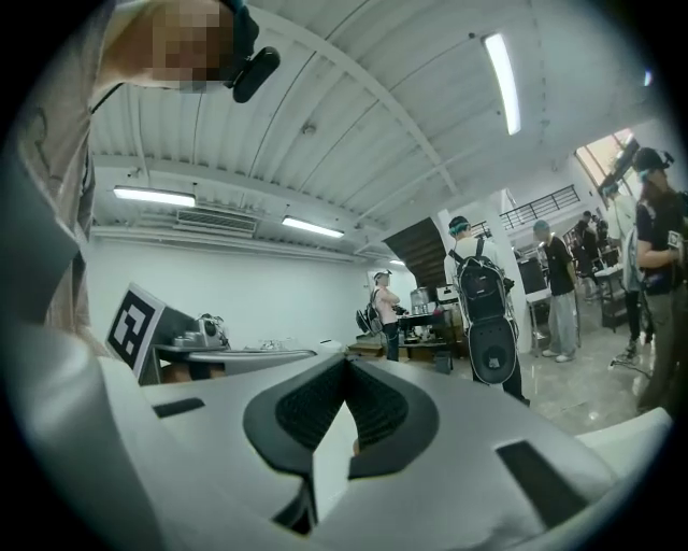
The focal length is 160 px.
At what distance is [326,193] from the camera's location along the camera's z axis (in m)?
2.314

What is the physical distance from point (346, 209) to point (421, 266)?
8.958 ft

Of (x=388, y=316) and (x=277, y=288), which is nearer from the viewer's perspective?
(x=388, y=316)

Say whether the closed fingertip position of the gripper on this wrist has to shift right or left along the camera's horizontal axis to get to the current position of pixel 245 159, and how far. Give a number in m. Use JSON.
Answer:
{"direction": "left", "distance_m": 1.123}

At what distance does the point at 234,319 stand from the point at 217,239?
1.455 m

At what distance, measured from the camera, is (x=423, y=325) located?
2254 millimetres

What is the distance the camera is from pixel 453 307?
2757 millimetres

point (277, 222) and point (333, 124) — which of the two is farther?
point (277, 222)

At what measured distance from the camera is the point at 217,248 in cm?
260.9

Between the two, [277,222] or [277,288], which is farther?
[277,288]

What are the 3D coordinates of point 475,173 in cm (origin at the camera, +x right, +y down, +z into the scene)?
(220.8, -166.2, 202.5)

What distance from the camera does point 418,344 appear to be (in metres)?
2.415

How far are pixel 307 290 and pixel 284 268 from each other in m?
0.740

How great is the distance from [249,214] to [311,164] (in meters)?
1.285

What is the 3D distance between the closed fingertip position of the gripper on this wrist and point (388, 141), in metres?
2.193

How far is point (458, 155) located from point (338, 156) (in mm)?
1482

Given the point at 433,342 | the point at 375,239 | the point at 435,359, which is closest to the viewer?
the point at 435,359

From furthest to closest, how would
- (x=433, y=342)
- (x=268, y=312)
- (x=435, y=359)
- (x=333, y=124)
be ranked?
(x=268, y=312) → (x=433, y=342) → (x=435, y=359) → (x=333, y=124)

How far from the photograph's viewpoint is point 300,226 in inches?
96.69

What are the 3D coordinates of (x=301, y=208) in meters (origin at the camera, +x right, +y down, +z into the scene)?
(-0.718, -1.080, 2.565)

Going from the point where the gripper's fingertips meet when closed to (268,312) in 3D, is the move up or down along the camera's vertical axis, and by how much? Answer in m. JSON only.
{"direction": "down", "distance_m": 0.751}

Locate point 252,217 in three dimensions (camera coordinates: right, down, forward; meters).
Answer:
(-1.567, -0.929, 2.460)

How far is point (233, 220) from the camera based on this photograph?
7.336ft

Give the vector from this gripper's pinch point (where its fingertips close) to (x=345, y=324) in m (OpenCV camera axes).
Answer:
(0.039, 1.309, 4.028)

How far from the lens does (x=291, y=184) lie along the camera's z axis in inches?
79.34

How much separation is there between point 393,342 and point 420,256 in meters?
2.844

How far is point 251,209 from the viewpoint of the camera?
2310mm
